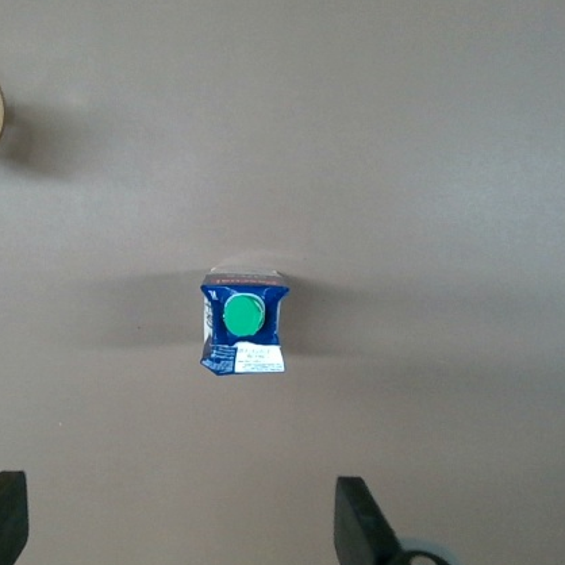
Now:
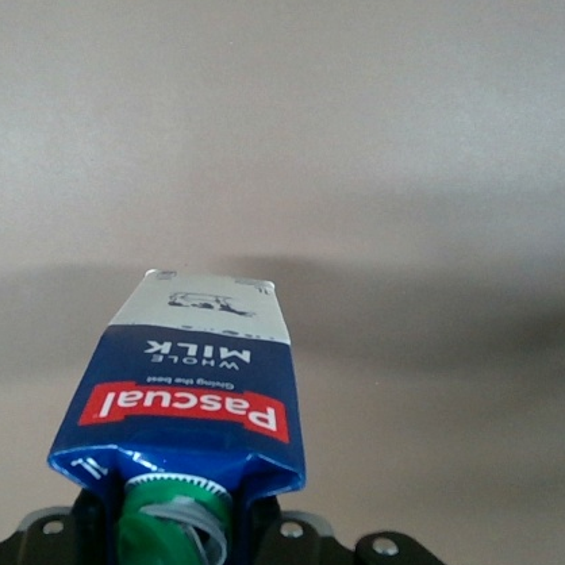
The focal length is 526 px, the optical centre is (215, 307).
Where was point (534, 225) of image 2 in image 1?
[564, 252]
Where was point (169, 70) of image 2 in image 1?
[307, 121]
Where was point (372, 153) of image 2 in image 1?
[447, 190]
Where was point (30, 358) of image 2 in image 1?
[176, 323]
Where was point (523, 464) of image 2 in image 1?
[551, 441]
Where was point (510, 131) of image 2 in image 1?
[548, 182]
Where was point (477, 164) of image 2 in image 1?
[523, 204]
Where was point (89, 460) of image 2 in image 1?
moved
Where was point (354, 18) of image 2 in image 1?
[441, 96]
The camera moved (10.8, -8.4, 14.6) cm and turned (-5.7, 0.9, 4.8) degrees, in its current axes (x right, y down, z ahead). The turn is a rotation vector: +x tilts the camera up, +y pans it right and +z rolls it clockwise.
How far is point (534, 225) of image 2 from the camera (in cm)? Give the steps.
Match in image 1: (564, 252)
Lens distortion: small
Without the rotation = (564, 252) rotated by (5.7, -0.9, -4.8) degrees = (550, 170)
Disparity in y = 170 - 225 = -55 px
Pixels from centre = 170 - 307 = -137 px
Depth = (focal length · move down - pixels from centre · move ahead) / disparity = (526 · (-8.4) - (-137) · 14.6) / (-55) = (-4418.4 - (-2000.2)) / (-55) = -2418.2 / (-55) = 44.0 cm
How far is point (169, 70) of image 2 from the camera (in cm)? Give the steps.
Match in image 1: (307, 121)
Lens distortion: small
Without the rotation = (307, 121) rotated by (5.7, -0.9, -4.8) degrees = (283, 53)
Disparity in x = 283 - 169 = 114 px
Pixels from centre = 283 - 215 = 68 px
Depth = (focal length · move right - pixels from centre · move ahead) / disparity = (526 · 10.8 - 68 · 14.6) / 114 = (5680.8 - 992.8) / 114 = 4688 / 114 = 41.1 cm
